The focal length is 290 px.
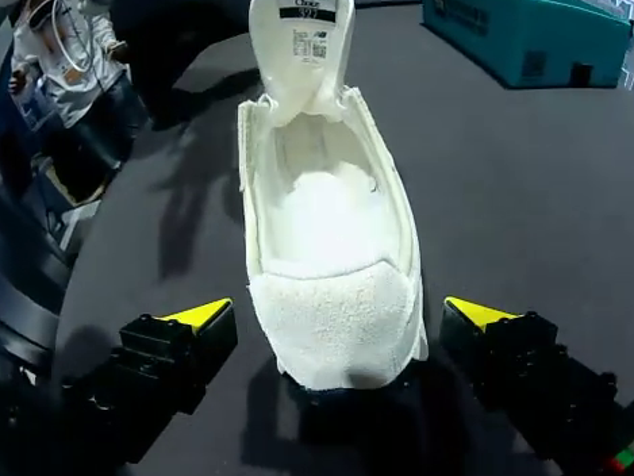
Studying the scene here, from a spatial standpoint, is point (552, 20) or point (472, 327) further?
point (552, 20)

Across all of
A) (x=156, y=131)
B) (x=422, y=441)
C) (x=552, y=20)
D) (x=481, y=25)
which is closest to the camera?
(x=422, y=441)

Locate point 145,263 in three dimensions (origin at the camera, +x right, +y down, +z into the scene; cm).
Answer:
(-17.3, 3.0, 25.3)

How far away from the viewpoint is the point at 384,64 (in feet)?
1.263

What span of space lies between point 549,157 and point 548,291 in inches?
6.04

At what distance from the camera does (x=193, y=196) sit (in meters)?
0.291

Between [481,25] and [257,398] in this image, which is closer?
[257,398]

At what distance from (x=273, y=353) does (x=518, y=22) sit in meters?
0.438

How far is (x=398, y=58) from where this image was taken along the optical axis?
388 millimetres

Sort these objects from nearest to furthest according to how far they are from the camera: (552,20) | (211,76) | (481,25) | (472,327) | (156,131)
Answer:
(472,327) < (552,20) < (481,25) < (156,131) < (211,76)

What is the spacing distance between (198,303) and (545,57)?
1.642 feet

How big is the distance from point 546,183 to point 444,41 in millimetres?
390

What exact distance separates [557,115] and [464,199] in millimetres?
218

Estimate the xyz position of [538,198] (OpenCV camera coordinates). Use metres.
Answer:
(0.193, -0.029, 0.195)

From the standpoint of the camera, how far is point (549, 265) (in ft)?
0.533

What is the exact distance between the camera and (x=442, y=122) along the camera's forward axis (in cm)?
27.4

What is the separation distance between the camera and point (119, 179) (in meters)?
0.361

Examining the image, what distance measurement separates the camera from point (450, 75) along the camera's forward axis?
33.2 centimetres

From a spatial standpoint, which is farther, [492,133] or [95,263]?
[95,263]

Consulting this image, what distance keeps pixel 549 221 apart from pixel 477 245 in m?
0.075

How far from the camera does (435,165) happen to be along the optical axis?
241mm

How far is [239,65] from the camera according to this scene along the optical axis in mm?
515

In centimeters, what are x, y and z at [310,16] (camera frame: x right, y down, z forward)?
(-0.7, -13.0, 13.3)
